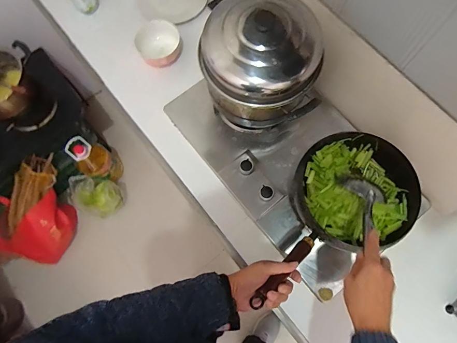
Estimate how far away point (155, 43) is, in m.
0.90
